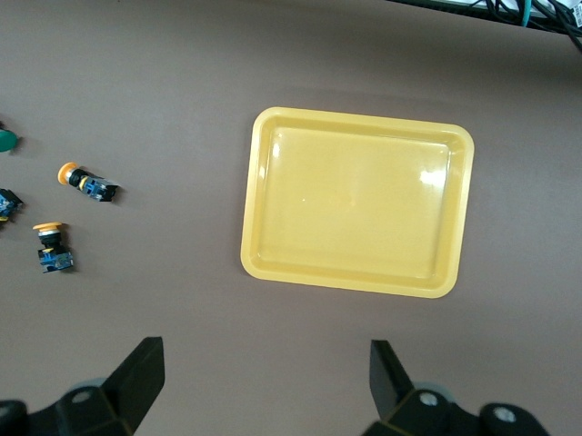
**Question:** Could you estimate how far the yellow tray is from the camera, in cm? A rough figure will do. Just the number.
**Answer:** 56

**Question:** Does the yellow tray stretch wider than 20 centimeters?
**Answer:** Yes.

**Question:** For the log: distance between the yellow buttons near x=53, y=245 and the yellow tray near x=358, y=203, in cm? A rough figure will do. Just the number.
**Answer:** 49

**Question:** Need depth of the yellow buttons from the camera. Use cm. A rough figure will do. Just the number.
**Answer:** 56

